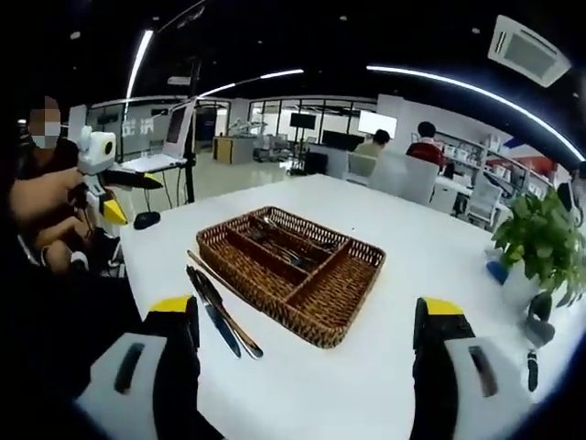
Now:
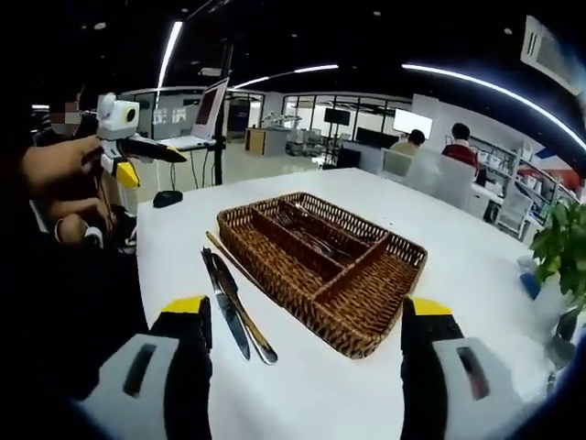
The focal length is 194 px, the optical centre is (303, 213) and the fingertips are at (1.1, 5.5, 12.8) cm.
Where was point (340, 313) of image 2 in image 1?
[309, 312]
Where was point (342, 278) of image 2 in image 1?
[309, 282]
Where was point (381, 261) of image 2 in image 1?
[343, 264]
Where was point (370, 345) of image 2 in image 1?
[335, 335]
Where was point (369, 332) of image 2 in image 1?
[335, 325]
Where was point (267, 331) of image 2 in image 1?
[251, 332]
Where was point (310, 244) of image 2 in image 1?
[280, 255]
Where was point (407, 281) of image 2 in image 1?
[367, 280]
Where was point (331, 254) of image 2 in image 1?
[299, 262]
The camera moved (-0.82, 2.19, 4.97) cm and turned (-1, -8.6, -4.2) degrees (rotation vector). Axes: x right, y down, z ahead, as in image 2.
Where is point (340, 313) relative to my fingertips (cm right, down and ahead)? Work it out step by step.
Same point in image 1: (309, 312)
Lens distortion: too large to triangulate
Estimated depth ≈ 23.9 cm
Right of the camera ≈ 5.1 cm
Down from the camera ≈ 13.7 cm
From the fingertips = (right, down, depth) − fingertips = (5.1, 13.7, 23.9) − (1.1, 5.5, 12.8) = (4.0, 8.2, 11.1) cm
If I closed now, would that point be between the fingertips? no
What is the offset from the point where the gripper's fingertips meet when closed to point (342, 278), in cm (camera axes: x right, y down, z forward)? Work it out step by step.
Same point in image 1: (309, 282)
Lens distortion: too large to triangulate
Estimated depth ≈ 25.5 cm
Right of the camera ≈ 5.5 cm
Down from the camera ≈ 9.0 cm
From the fingertips = (right, down, depth) − fingertips = (5.5, 9.0, 25.5) − (1.1, 5.5, 12.8) = (4.4, 3.5, 12.7) cm
If I closed now, would that point be between the fingertips? no
